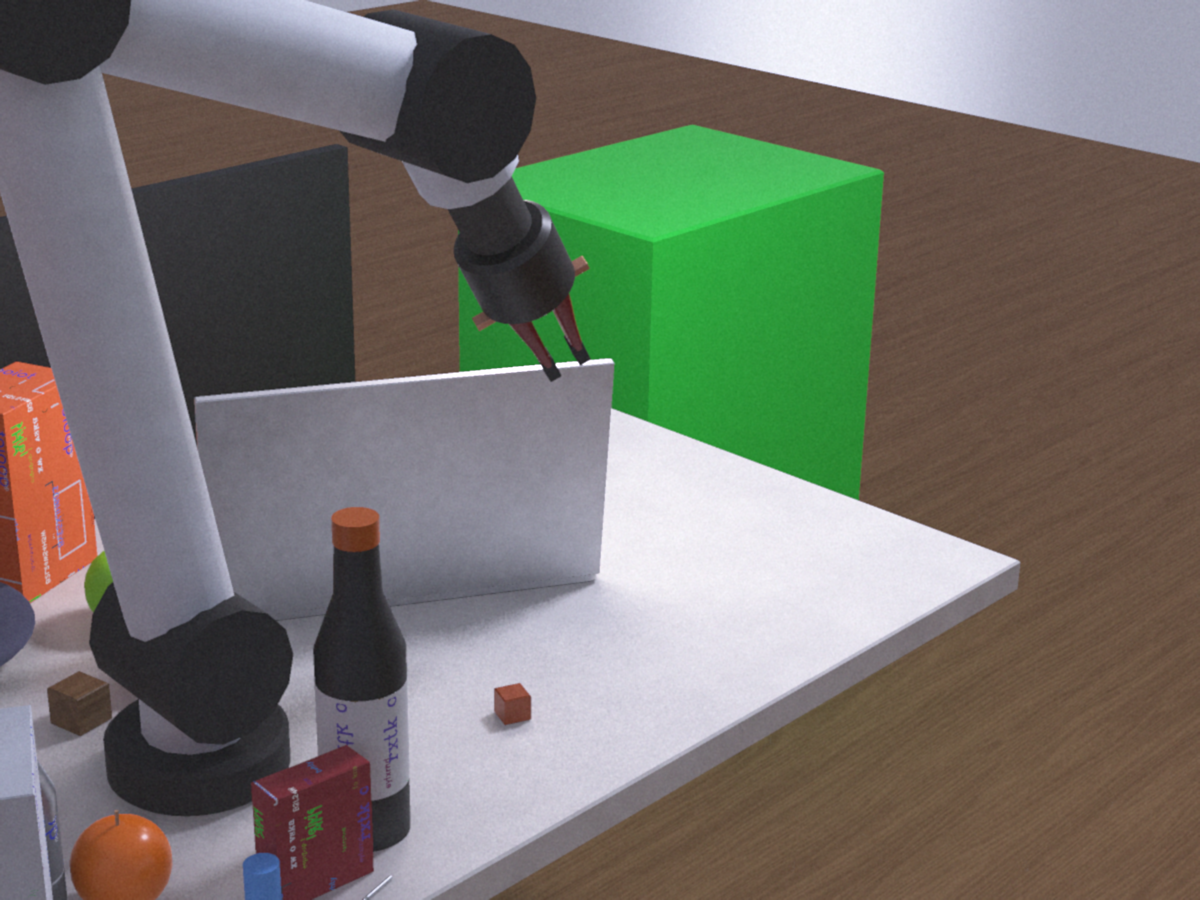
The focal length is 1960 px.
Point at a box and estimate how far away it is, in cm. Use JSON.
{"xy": [316, 822], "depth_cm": 122.7}
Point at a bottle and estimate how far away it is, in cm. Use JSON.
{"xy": [365, 673], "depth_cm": 124.2}
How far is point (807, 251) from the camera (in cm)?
256.0
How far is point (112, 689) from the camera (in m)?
1.482
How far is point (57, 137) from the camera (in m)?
1.122
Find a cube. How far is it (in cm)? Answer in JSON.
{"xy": [512, 703], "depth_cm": 143.9}
